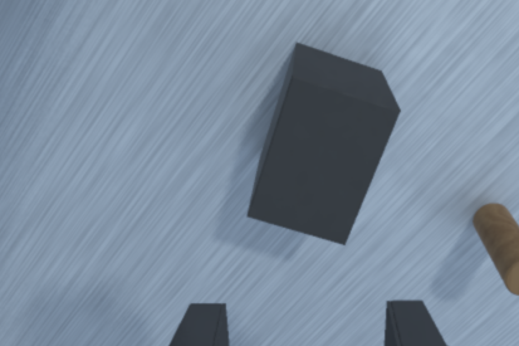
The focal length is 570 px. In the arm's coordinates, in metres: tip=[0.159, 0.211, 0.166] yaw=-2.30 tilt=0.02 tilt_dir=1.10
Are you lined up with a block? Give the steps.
Block: pixel (323, 145)
Going straight down, the gripper lands at: (308, 169)
Gap right in the picture ≈ 0.006 m
Gap up in the picture ≈ 0.010 m
Picture right, in the arm's axes = (cos(yaw), sin(yaw)) = (cos(-2.30), sin(-2.30)) = (-0.666, -0.746)
Picture up, in the arm's axes = (-sin(yaw), cos(yaw)) = (0.746, -0.666)
Move = gap right × picture right + gap up × picture up = 0.006 × (-0.666, -0.746) + 0.010 × (0.746, -0.666) = (0.003, -0.011) m
New position = tip + move = (0.159, 0.211) + (0.003, -0.011) = (0.162, 0.200) m
Length of the move = √(0.003² + (-0.011)²) = 0.011 m
Lined up (within 0.02 m)? 0.011 < 0.02, so yes
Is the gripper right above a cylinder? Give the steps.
Cylinder: pixel (510, 251)
Going straight down, the gripper lands at: (308, 169)
Gap right in the picture ≈ 0.091 m
Gap up in the picture ≈ -0.048 m
Picture right, in the arm's axes = (cos(yaw), sin(yaw)) = (cos(-2.30), sin(-2.30)) = (-0.666, -0.746)
Picture up, in the arm's axes = (-sin(yaw), cos(yaw)) = (0.746, -0.666)
Move = gap right × picture right + gap up × picture up = 0.091 × (-0.666, -0.746) + (-0.048) × (0.746, -0.666) = (-0.096, -0.036) m
New position = tip + move = (0.159, 0.211) + (-0.096, -0.036) = (0.063, 0.175) m
Length of the move = √((-0.096)² + (-0.036)²) = 0.103 m
Lined up (within 0.02 m)? 0.103 ≥ 0.02, so no
